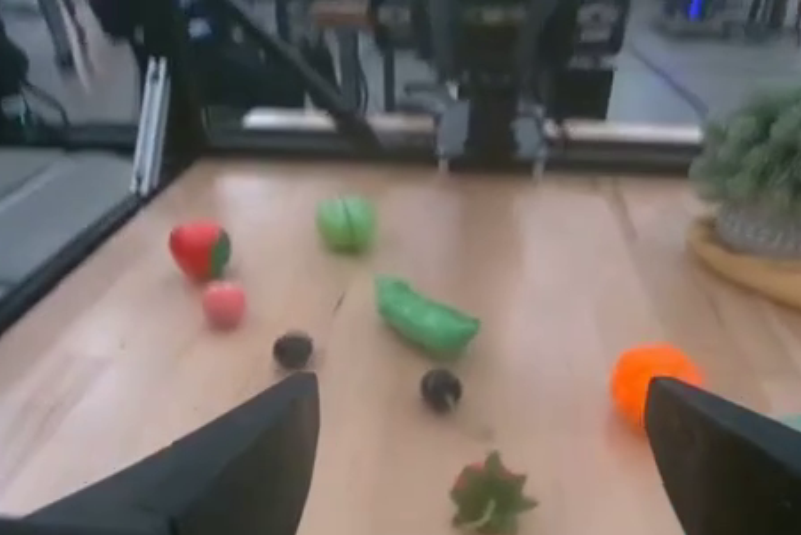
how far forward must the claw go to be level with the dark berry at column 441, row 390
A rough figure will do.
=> approx. 21cm
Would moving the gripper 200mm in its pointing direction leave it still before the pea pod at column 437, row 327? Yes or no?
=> yes
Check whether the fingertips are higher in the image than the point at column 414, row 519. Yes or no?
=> yes
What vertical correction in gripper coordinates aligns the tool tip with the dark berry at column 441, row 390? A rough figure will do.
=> down 11cm
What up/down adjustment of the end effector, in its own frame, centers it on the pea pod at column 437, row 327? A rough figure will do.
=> down 8cm
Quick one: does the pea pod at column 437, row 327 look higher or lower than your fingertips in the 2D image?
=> higher
